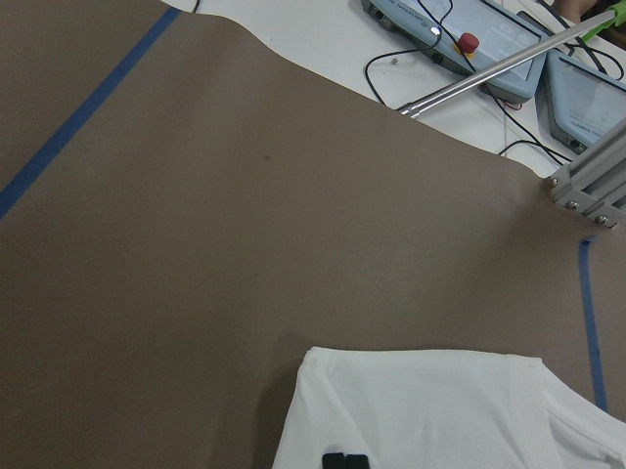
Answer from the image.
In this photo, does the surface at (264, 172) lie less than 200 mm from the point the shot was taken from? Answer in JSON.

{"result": false}

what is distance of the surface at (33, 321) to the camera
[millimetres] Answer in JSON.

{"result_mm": 223}

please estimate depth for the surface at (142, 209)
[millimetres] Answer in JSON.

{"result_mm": 275}

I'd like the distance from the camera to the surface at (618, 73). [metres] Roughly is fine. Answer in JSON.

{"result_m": 0.87}

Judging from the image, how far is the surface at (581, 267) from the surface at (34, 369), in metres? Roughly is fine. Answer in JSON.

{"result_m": 0.40}

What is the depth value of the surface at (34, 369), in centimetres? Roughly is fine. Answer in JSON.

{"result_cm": 21}

